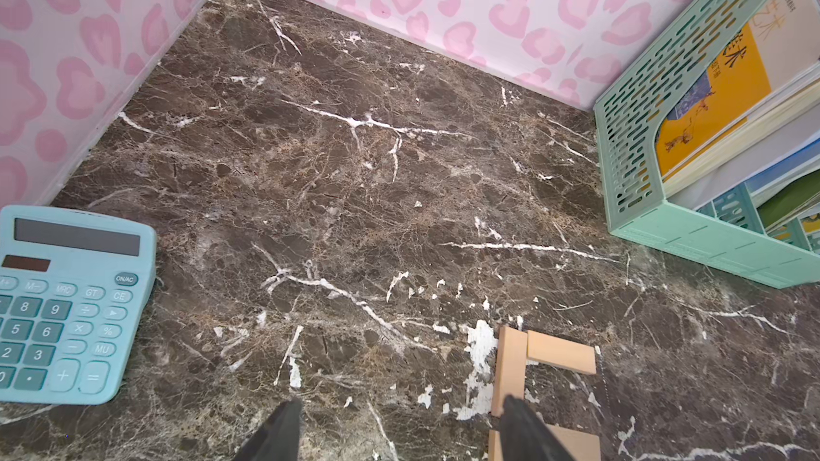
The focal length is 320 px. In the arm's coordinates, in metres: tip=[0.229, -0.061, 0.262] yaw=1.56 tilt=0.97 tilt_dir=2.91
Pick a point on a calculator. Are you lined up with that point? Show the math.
Calculator: pixel (50, 305)
Going straight down, the gripper lands at: (324, 409)
Error right in the image ≈ -0.231 m
Error up in the image ≈ 0.074 m
Image right, in the arm's axes = (cos(yaw), sin(yaw)) = (cos(1.56), sin(1.56)) = (0.011, 1.000)
Image up, in the arm's axes = (-sin(yaw), cos(yaw)) = (-1.000, 0.011)
Move = error right * image right + error up * image up = -0.231 * (0.011, 1.000) + 0.074 * (-1.000, 0.011) = (-0.077, -0.230) m
New position = tip + move = (0.229, -0.061) + (-0.077, -0.230) = (0.152, -0.291) m
Length of the move = sqrt((-0.077)^2 + (-0.230)^2) = 0.243 m
Lined up (within 0.02 m)? 0.243 >= 0.02, so no
